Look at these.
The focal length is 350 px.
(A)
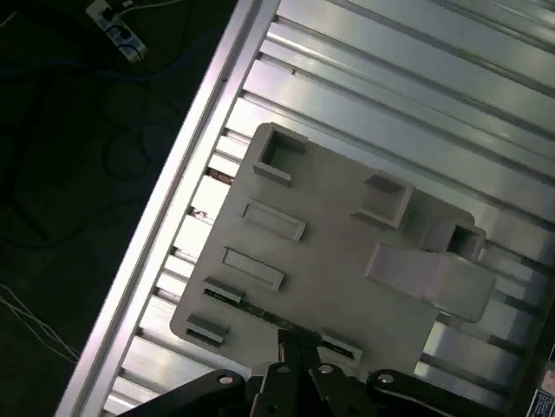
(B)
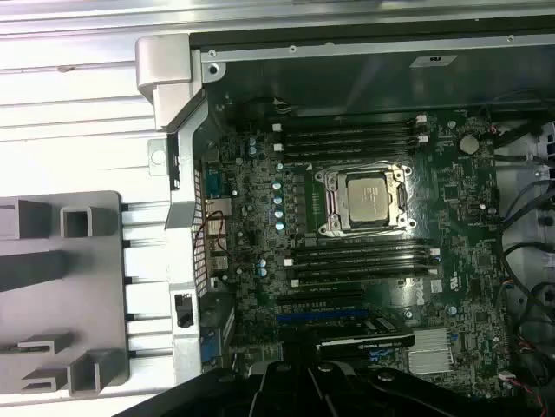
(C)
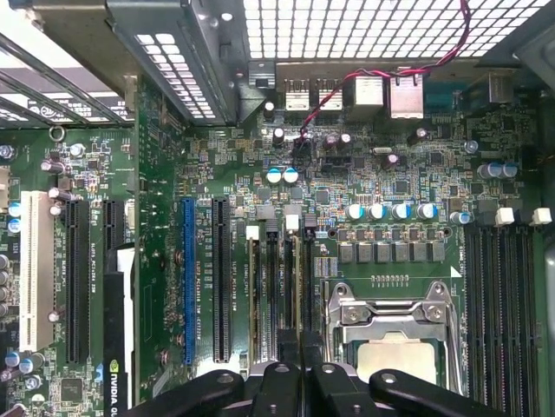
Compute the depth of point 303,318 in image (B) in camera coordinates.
~13.6 inches

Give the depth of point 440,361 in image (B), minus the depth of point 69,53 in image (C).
9.2 inches

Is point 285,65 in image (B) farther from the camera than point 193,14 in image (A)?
no

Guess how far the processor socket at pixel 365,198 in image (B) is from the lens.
~13.9 inches

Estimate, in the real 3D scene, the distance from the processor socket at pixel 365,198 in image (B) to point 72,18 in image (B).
~15.0 inches

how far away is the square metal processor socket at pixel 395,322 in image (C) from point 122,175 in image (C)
~6.9 inches

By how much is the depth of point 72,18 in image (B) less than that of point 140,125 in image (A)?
30.1 inches

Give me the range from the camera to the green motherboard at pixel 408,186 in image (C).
~7.8 inches

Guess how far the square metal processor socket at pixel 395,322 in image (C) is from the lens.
~7.5 inches

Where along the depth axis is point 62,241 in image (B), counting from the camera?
~14.3 inches

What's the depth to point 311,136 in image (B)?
~14.2 inches

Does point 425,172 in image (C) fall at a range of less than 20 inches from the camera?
yes

